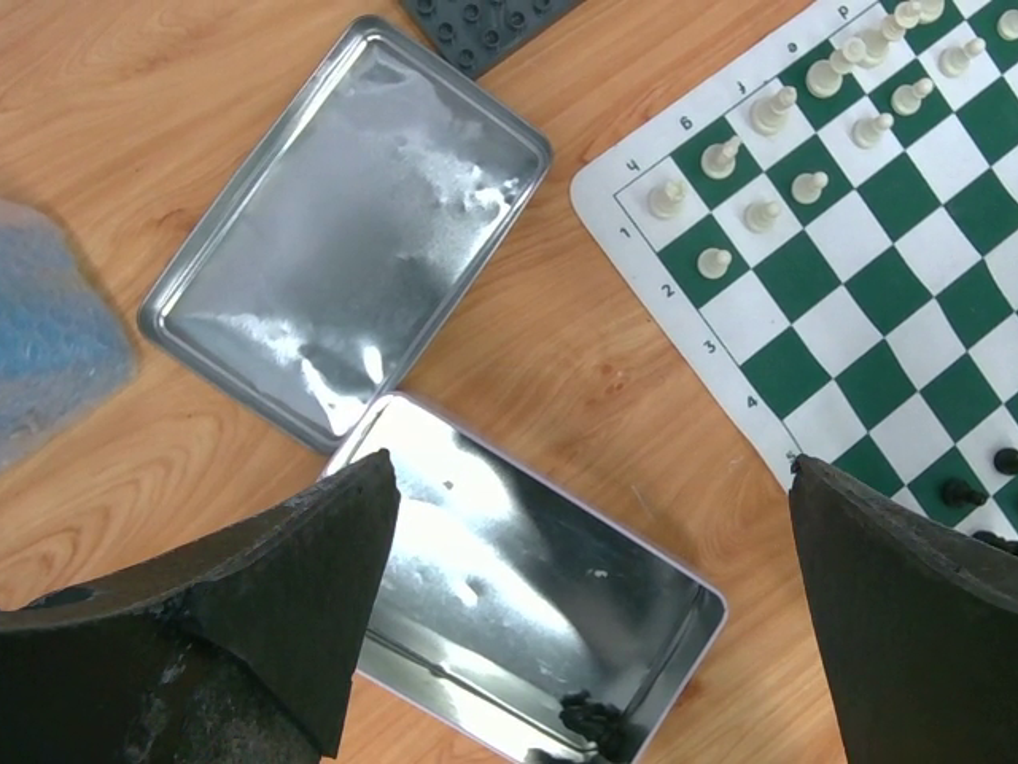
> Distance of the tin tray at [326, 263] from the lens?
It's about 341 mm away.
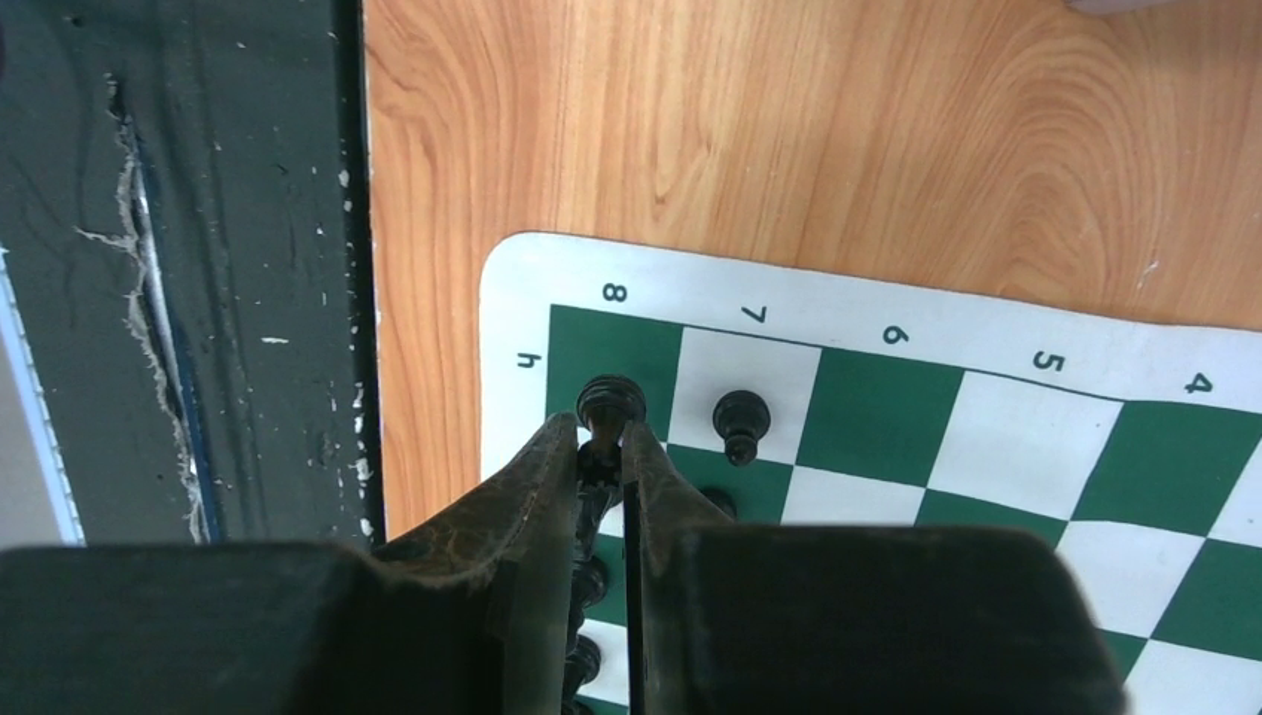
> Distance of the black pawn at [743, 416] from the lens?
It's about 175 mm away.
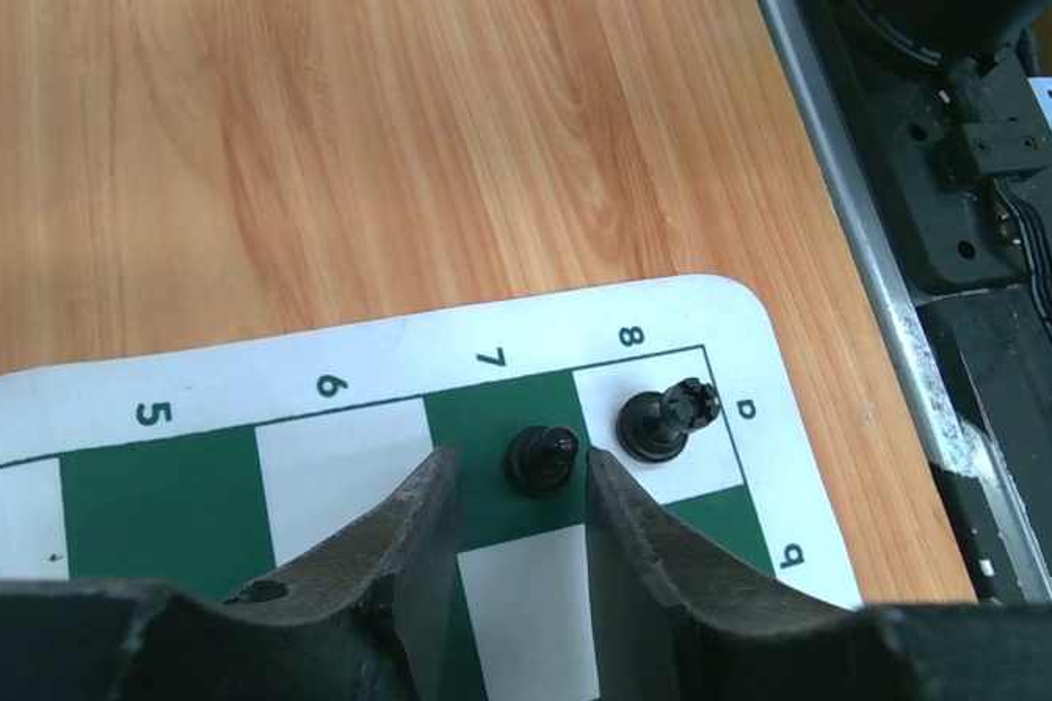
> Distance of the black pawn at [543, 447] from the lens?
It's about 153 mm away.
